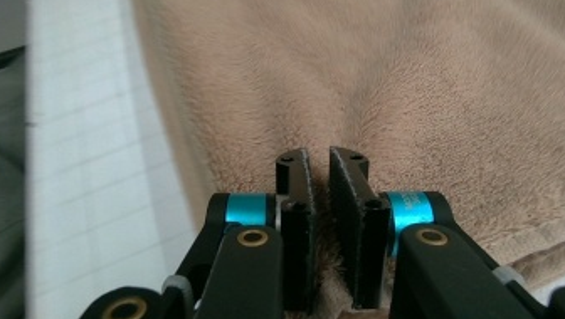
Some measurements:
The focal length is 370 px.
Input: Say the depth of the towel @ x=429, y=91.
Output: 0.177 meters
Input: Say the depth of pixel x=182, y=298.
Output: 0.063 meters
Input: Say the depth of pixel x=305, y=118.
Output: 0.170 meters
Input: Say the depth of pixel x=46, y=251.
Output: 0.149 meters
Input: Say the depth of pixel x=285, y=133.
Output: 0.165 meters
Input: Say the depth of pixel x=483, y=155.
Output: 0.157 meters
